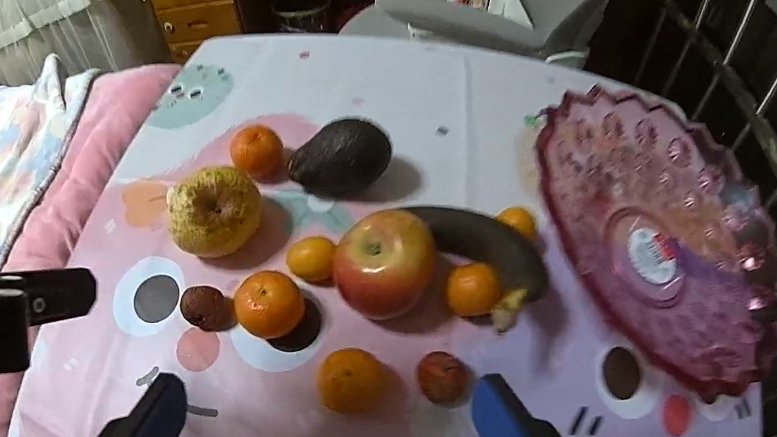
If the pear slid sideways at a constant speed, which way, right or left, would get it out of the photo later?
Right
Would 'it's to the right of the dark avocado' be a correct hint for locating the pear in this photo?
No
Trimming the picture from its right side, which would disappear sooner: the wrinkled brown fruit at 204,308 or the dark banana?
The dark banana
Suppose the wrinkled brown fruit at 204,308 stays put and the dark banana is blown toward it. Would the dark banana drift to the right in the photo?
No
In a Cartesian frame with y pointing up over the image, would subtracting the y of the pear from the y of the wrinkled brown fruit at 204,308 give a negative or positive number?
Negative
